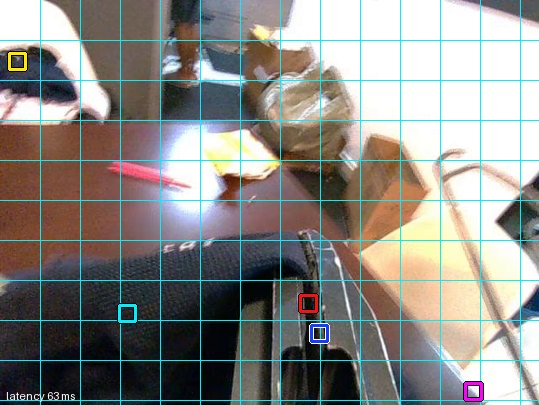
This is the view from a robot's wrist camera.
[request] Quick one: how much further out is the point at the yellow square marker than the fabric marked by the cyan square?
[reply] 70.6 centimetres
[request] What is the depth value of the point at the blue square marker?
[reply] 6.7 centimetres
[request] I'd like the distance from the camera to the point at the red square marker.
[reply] 7.4 centimetres
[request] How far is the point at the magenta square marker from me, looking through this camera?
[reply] 39.0 centimetres
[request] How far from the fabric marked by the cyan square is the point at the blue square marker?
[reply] 4.0 centimetres
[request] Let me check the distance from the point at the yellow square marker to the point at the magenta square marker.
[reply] 104.5 centimetres
